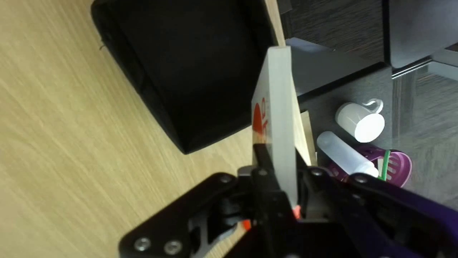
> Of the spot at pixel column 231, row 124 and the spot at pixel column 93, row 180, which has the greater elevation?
The spot at pixel column 231, row 124 is higher.
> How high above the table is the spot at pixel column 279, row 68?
Its height is 0.187 m.
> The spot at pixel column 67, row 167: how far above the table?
It's 0.000 m up.
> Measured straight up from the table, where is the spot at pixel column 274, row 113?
Its height is 0.195 m.
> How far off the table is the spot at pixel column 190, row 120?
Its height is 0.020 m.
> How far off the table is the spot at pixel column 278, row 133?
Its height is 0.200 m.
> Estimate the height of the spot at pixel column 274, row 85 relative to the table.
It's 0.189 m up.
